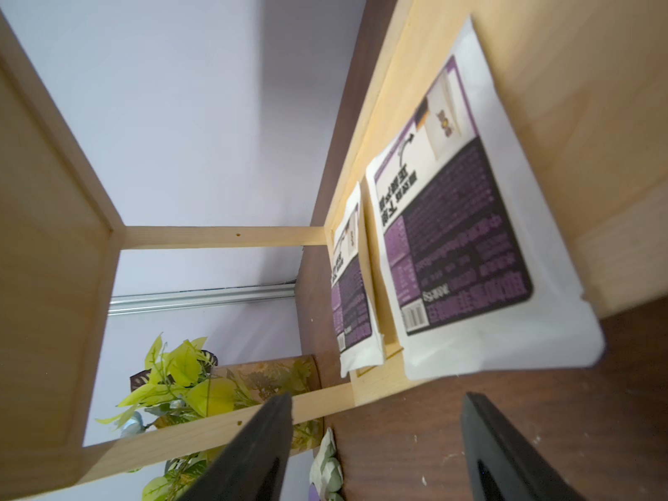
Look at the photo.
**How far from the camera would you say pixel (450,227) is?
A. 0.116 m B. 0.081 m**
A

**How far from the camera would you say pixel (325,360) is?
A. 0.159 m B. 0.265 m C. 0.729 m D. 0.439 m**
D

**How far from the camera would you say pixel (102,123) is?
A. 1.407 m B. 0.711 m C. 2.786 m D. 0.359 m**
D

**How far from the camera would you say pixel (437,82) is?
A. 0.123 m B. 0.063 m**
A

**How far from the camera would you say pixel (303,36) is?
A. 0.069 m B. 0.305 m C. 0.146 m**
B

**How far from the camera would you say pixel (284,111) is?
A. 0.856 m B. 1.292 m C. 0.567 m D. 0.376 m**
D

